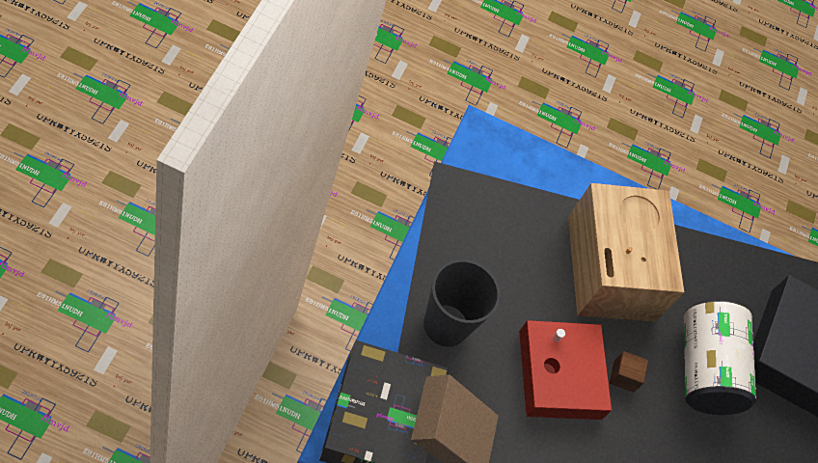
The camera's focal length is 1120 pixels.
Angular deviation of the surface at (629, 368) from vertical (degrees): 90°
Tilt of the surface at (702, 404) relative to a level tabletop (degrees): 90°
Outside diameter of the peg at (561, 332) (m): 0.010 meters
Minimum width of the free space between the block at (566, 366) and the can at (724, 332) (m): 0.088 meters
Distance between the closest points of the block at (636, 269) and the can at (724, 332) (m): 0.021 meters
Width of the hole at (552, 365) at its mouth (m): 0.018 meters
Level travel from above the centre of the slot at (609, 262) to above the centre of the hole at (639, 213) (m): 0.079 meters
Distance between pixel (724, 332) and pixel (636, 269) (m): 0.117 meters
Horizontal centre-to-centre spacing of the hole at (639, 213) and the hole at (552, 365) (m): 0.198 meters
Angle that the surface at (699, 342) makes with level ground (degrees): 59°
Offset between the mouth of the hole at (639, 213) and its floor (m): 0.003 meters
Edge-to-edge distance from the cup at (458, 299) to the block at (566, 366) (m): 0.054 meters
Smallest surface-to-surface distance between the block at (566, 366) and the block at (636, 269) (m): 0.023 meters
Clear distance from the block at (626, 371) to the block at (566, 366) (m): 0.013 meters
